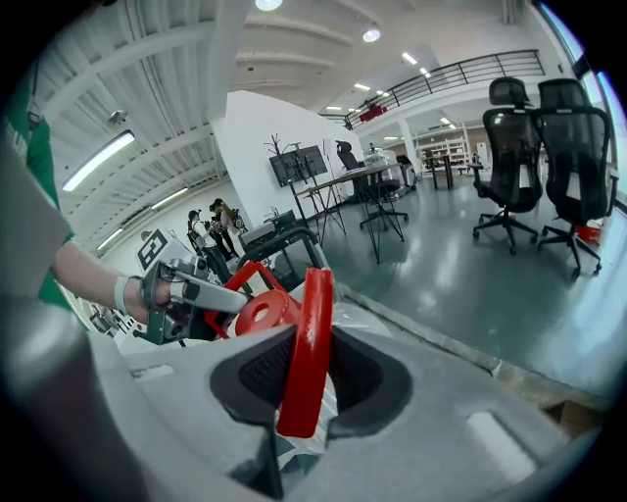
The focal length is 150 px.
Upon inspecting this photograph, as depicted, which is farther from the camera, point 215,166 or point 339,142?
point 215,166

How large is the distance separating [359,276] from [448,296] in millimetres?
647

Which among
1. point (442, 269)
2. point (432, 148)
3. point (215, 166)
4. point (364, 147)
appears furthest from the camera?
point (364, 147)

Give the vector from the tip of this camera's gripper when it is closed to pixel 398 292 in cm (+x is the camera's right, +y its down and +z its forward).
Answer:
(53.8, 20.6, 75.4)

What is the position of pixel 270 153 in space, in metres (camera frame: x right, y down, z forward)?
(-0.957, -2.119, 2.743)

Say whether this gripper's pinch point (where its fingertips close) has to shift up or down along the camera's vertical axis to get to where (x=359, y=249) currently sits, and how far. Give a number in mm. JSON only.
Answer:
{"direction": "up", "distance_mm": 83}

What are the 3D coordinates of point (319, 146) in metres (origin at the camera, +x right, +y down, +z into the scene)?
(0.107, -2.687, 3.277)

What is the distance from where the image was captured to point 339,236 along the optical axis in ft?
6.718

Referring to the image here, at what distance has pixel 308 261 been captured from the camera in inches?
64.32

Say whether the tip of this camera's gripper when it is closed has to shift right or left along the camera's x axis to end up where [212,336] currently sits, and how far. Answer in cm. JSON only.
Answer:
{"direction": "left", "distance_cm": 14.6}

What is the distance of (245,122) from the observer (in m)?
2.252

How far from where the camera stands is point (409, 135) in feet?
12.567

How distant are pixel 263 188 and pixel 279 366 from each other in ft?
10.692

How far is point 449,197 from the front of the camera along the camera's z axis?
194.3 cm

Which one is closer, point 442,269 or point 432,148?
point 442,269

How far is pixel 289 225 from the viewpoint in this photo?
3.683 ft

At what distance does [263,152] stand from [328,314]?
11.496 ft

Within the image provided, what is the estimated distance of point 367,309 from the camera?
3.188 feet

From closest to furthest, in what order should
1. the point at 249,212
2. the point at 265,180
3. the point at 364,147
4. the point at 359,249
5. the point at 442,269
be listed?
the point at 442,269
the point at 359,249
the point at 249,212
the point at 265,180
the point at 364,147

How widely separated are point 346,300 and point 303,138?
3.685 m

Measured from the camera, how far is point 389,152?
2.548m

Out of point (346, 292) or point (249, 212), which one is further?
point (249, 212)

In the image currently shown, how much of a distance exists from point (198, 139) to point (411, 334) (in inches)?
145.41

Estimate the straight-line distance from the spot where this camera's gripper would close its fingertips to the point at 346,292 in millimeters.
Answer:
1102

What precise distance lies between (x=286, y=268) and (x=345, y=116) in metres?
7.183

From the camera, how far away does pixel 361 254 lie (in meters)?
1.425

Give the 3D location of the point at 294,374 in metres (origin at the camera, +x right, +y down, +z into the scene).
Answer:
(-0.013, 0.074, 0.075)
